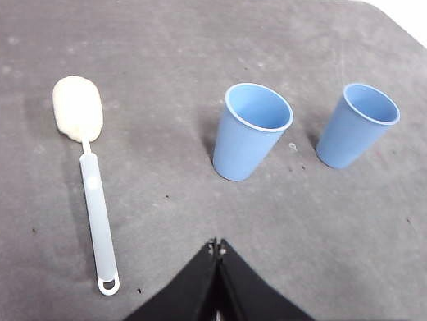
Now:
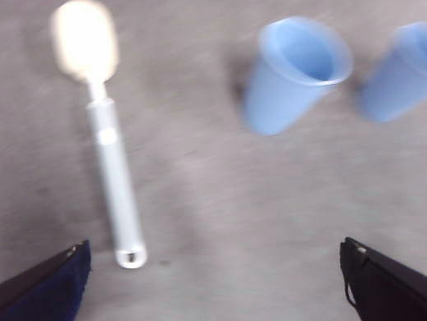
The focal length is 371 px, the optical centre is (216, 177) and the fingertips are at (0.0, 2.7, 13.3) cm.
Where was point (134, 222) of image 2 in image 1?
[111, 254]
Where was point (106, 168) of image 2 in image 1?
[90, 209]
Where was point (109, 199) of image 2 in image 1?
[91, 236]
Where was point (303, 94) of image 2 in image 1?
[259, 139]
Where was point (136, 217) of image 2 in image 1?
[113, 250]
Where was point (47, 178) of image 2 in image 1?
[38, 220]
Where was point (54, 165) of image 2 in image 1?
[45, 209]
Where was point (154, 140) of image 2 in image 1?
[134, 187]
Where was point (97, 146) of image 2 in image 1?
[83, 191]
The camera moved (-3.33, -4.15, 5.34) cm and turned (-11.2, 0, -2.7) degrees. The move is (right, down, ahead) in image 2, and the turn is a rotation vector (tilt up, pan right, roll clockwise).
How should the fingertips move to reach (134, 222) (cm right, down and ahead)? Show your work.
Same point in image 1: (111, 254)
Lens distortion: small
Without the rotation = (111, 254) rotated by (11.2, 0, 2.7) degrees = (111, 176)
Shift in y = 176 - 222 = -46 px
Pixels from centre = 176 - 177 = -1 px
Depth = (focal length * move down - pixels from centre * move ahead) / shift = (371 * (-4.15) - (-1) * 5.34) / (-46) = (-1539.65 - (-5.34)) / (-46) = -1534.31 / (-46) = 33.4 cm
Right of the camera = (x - centre x) * depth / focal length = (134 - 216) * 33.4 / 371 = -7.4 cm
Down from the camera = (y - centre y) * depth / focal length = (222 - 177) * 33.4 / 371 = 4.1 cm
From the fingertips = (right, down, depth) - fingertips = (-7.4, 4.1, 33.4) - (0.0, 2.7, 13.3) = (-7.4, 1.4, 20.1) cm
Between the fingers? no
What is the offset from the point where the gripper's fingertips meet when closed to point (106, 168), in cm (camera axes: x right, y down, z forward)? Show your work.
Same point in image 1: (90, 209)
Lens distortion: small
Without the rotation = (90, 209) rotated by (11.2, 0, 2.7) degrees = (90, 130)
Shift in y = 130 - 168 = -38 px
Pixels from centre = 130 - 177 = -47 px
Depth = (focal length * move down - pixels from centre * move ahead) / shift = (371 * (-4.15) - (-47) * 5.34) / (-38) = (-1539.65 - (-250.98)) / (-38) = -1288.67 / (-38) = 33.9 cm
Right of the camera = (x - centre x) * depth / focal length = (106 - 216) * 33.9 / 371 = -10.1 cm
Down from the camera = (y - centre y) * depth / focal length = (168 - 177) * 33.9 / 371 = -0.8 cm
From the fingertips = (right, down, depth) - fingertips = (-10.1, -0.8, 33.9) - (0.0, 2.7, 13.3) = (-10.1, -3.5, 20.6) cm
Between the fingers? no
